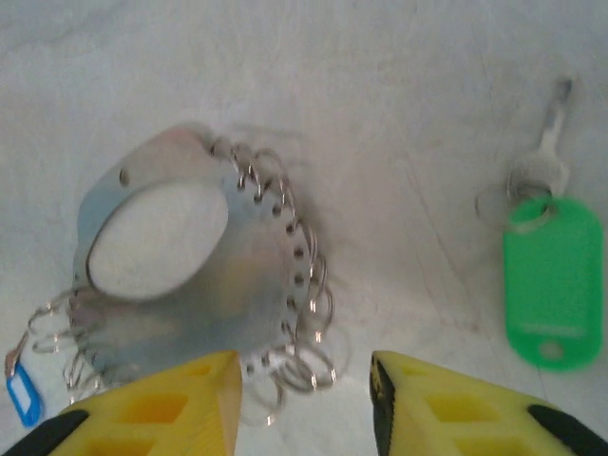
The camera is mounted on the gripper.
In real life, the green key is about 1.9 inches long.
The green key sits 3.8 inches from the camera.
